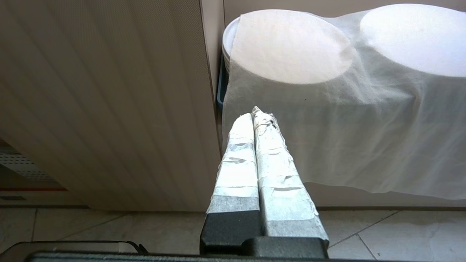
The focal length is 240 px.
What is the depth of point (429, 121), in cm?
39.0
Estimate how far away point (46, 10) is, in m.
0.254
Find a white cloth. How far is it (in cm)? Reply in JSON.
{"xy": [327, 127], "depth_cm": 39.6}
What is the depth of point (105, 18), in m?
0.257
